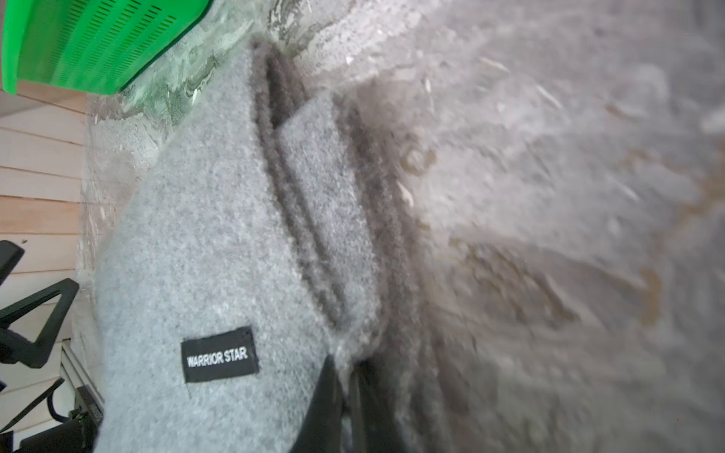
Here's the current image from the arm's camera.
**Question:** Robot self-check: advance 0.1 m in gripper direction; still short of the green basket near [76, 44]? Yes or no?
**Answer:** Yes

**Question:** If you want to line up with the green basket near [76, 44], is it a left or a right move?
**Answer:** Left

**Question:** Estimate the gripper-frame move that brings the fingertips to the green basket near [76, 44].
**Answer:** 0.254 m left / 0.122 m up / 0.212 m forward

